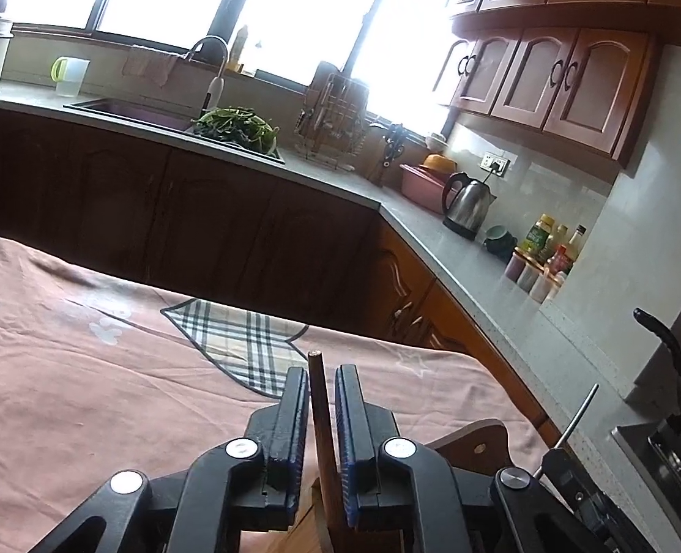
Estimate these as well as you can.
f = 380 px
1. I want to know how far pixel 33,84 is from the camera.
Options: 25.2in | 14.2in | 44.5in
44.5in
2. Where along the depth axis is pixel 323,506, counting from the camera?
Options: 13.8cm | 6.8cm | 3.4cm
13.8cm
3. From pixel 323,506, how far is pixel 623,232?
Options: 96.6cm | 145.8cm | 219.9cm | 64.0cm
96.6cm
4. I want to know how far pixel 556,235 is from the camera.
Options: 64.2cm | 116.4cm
116.4cm
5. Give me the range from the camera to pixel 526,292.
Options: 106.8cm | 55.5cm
106.8cm
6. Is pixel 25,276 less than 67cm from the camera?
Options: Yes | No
Yes
